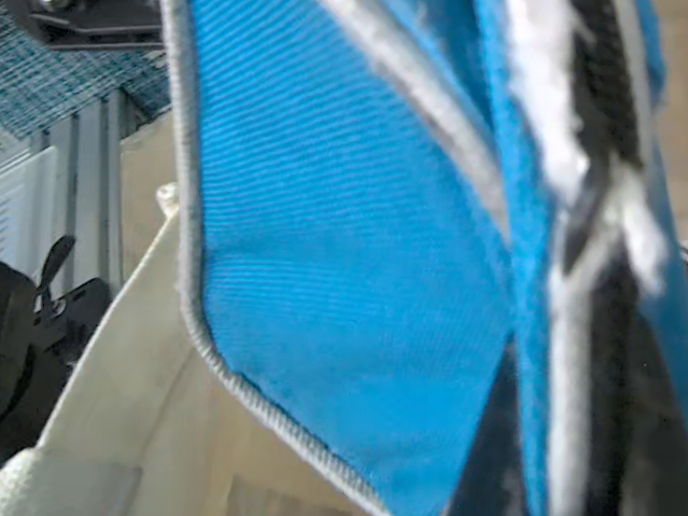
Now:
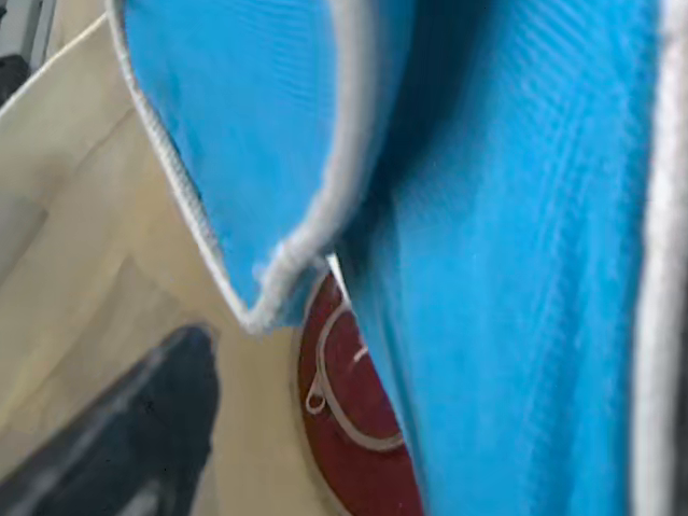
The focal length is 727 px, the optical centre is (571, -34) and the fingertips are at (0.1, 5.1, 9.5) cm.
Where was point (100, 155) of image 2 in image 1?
[180, 389]
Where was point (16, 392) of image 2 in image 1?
out of view
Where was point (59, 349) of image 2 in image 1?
out of view
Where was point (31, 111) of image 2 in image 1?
[102, 368]
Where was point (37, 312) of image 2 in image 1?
out of view
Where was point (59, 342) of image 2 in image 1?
out of view
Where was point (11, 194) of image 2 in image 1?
[100, 462]
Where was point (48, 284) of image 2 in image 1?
out of view
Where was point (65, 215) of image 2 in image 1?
[159, 463]
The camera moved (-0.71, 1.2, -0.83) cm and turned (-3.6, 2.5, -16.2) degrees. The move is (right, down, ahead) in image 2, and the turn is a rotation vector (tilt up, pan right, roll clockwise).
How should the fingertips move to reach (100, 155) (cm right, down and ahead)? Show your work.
Match in image 1: (180, 389)
Lens distortion: small, but non-square pixels can throw off triangulation
Depth by eye ~ 24.4 cm
Right of the camera ~ -15.8 cm
Down from the camera ~ 5.9 cm
Offset = (right, down, depth) - fingertips = (-15.8, 5.9, 24.4) - (0.1, 5.1, 9.5) = (-15.9, 0.8, 14.9) cm
Would the fingertips close on that exact spot? no
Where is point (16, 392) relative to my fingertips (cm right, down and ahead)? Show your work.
Match in image 1: out of view, so can't triangulate
Depth by eye ~ 21.7 cm
Right of the camera ~ -16.6 cm
Down from the camera ~ 11.9 cm
Offset = (right, down, depth) - fingertips = (-16.6, 11.9, 21.7) - (0.1, 5.1, 9.5) = (-16.7, 6.8, 12.2) cm
Would the fingertips close on that exact spot? no
